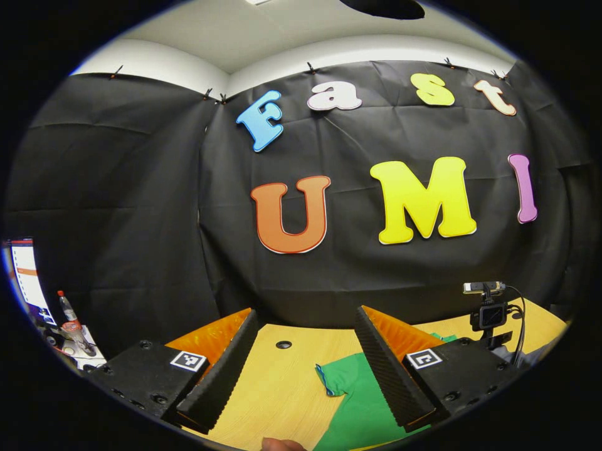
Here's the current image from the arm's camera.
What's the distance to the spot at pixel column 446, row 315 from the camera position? Around 18.7 inches.
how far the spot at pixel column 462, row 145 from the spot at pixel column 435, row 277 Close to 21.6 inches.
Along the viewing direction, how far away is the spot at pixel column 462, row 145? Approximately 19.6 inches.
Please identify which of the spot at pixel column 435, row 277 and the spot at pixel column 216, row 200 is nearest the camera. Going with the spot at pixel column 435, row 277.
